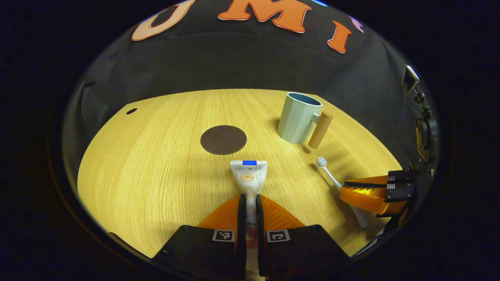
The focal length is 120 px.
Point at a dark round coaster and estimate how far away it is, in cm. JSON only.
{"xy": [223, 139], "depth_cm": 25.2}
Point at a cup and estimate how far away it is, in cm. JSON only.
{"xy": [302, 114], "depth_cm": 20.6}
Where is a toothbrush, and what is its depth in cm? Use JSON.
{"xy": [322, 162], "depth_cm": 19.0}
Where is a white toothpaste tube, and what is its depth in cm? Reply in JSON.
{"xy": [249, 170], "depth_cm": 15.0}
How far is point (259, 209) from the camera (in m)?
0.100
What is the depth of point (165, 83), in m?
0.377
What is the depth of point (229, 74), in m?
0.433
